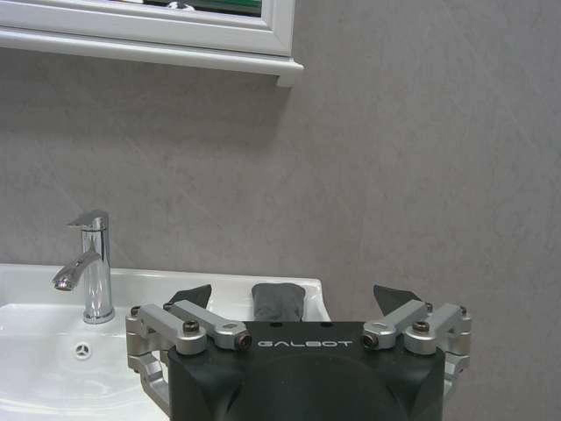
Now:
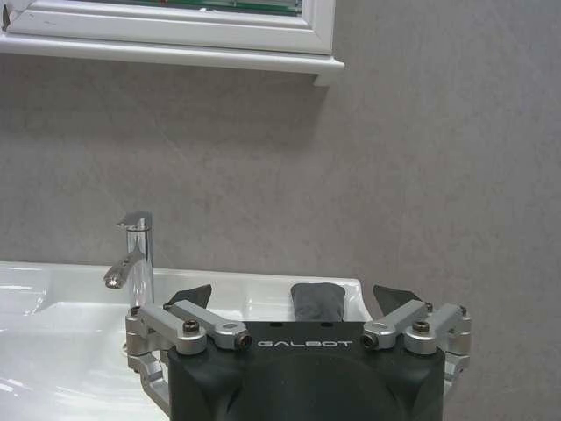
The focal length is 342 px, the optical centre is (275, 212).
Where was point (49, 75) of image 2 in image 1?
out of view
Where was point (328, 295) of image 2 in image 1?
[288, 295]
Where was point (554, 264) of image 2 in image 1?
[505, 264]
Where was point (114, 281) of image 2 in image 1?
[64, 283]
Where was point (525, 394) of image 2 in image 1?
[477, 387]
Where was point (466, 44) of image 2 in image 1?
[425, 50]
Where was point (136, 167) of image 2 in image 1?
[93, 164]
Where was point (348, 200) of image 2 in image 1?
[310, 201]
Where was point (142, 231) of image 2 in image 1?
[97, 231]
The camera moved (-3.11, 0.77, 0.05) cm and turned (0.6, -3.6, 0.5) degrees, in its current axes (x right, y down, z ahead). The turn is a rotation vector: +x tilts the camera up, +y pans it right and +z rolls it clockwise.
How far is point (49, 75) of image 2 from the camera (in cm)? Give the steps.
Same point in image 1: out of view, so can't triangulate
Depth by eye ≈ 59.7 cm
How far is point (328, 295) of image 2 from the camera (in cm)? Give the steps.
Same point in image 1: (288, 295)
Lens distortion: small
Without the rotation = (288, 295) rotated by (-0.6, 3.6, -0.5) degrees = (310, 299)
Disparity in x = 310 − 328 = -18 px
Pixels from centre = 310 − 275 = 35 px
Depth = (focal length × move right − pixels from centre × move ahead) ÷ disparity = (342 × (-3.11) − 35 × 0.05) ÷ (-18) = (-1063.62 − 1.75) ÷ (-18) = -1065.37 ÷ (-18) = 59.2 cm
